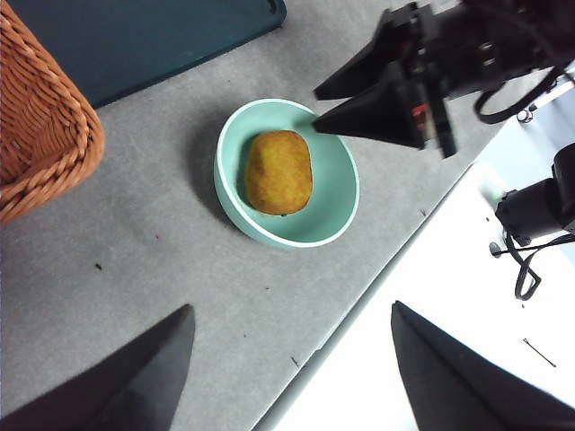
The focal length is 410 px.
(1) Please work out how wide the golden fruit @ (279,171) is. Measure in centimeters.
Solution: 5.4 cm
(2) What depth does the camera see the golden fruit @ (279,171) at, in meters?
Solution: 0.316 m
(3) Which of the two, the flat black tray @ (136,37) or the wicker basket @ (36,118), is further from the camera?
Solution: the flat black tray
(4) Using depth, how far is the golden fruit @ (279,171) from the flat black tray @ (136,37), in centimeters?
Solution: 16.5 cm
